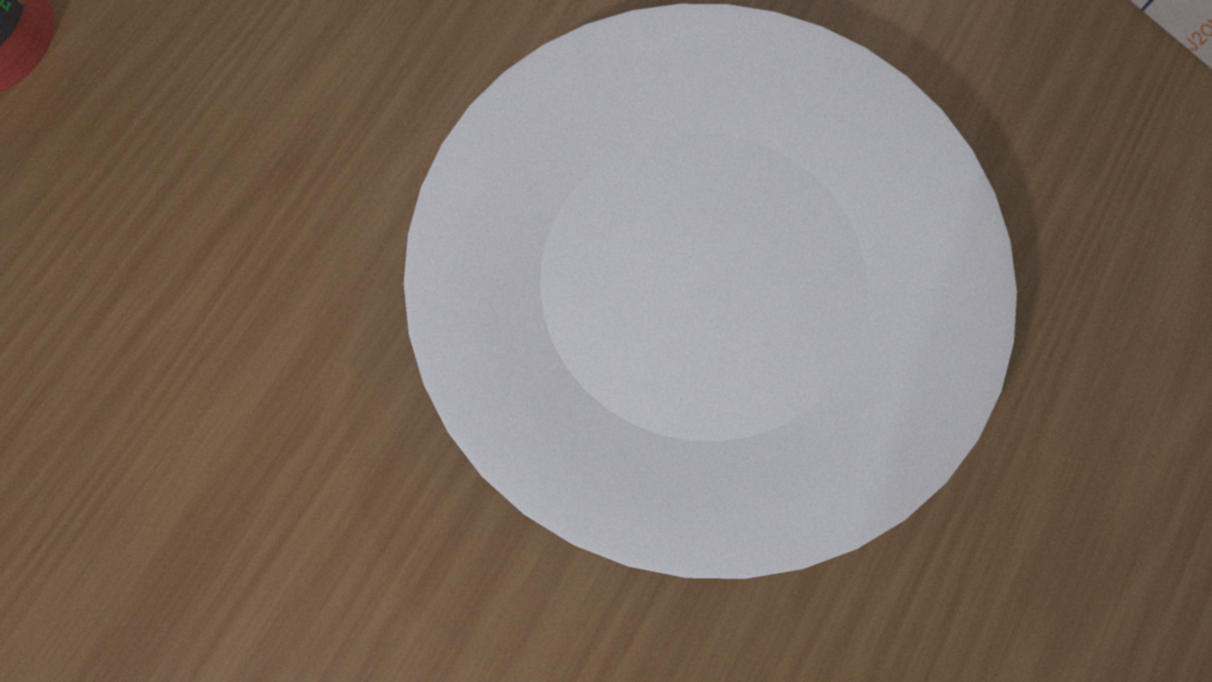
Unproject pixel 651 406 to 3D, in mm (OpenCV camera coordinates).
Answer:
(14, 20, 252)

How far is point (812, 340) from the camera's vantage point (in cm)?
25.7

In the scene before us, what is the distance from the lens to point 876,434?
0.241 meters

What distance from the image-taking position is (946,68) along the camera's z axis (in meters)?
0.288

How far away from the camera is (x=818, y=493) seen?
23.5 centimetres

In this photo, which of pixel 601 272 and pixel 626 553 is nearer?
pixel 626 553

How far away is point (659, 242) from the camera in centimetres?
26.6

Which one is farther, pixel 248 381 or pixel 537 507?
pixel 248 381

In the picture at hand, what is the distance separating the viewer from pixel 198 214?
0.274m

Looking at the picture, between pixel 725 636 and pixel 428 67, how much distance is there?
8.38 inches

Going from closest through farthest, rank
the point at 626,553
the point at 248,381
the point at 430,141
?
the point at 626,553 → the point at 248,381 → the point at 430,141

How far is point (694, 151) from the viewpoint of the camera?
275 millimetres

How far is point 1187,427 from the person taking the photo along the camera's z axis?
25.3 centimetres

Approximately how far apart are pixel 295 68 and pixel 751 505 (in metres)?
0.215

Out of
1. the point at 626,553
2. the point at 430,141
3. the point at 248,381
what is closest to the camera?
the point at 626,553

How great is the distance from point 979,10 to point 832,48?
68mm

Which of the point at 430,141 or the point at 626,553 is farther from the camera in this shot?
the point at 430,141

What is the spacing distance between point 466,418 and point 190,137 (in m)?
0.145

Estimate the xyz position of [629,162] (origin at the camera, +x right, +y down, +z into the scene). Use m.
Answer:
(0.008, -0.060, 0.274)

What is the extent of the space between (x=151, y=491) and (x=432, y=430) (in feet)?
0.283

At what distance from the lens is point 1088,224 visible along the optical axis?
0.892 ft

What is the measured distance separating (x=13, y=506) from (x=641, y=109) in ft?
0.760

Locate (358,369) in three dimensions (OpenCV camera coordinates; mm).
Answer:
(-78, 9, 259)
